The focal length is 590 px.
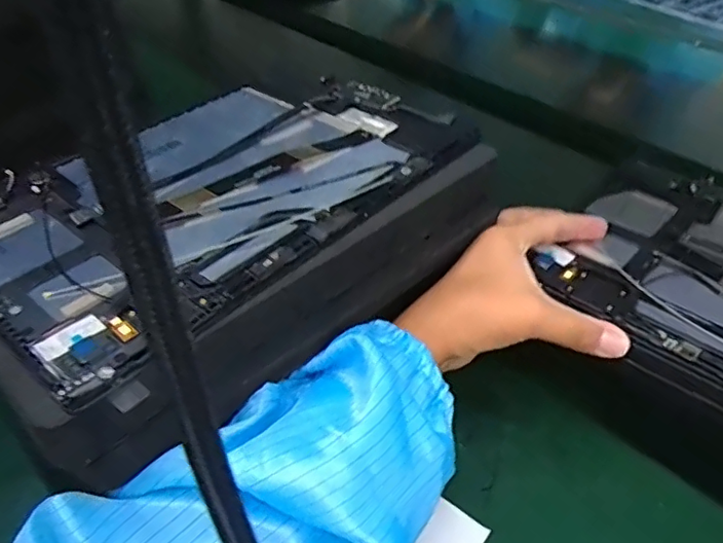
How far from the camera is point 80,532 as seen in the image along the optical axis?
0.214 meters

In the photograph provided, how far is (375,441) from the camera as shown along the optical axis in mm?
224

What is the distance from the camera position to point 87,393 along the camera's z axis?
0.188 meters

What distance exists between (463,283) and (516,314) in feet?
0.097

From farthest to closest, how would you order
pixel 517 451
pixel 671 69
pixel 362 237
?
pixel 671 69 → pixel 517 451 → pixel 362 237

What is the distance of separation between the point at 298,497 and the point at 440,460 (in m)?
0.069

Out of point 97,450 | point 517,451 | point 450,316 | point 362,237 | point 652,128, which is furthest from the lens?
point 652,128

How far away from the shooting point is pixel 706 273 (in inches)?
12.69

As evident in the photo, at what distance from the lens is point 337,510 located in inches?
8.46

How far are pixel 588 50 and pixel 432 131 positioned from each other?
42.21 inches

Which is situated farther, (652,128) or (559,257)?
(652,128)

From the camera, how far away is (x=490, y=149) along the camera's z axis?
31.3cm

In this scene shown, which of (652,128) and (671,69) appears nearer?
(671,69)

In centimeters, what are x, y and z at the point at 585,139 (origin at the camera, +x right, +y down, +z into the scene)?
(42.8, -25.2, 114.9)

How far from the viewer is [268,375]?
0.256m

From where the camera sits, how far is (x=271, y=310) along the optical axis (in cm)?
23.6

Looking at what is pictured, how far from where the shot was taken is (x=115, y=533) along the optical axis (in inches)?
8.45

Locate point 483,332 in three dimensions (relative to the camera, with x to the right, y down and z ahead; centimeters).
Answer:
(5.9, 2.9, 28.8)

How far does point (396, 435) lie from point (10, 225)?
0.193 meters

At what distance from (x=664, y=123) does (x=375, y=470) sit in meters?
1.422

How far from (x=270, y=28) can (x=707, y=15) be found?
972 mm

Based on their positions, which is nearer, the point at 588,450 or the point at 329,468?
the point at 329,468

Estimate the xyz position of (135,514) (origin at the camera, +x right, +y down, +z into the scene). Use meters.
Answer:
(-0.085, 0.091, 0.217)
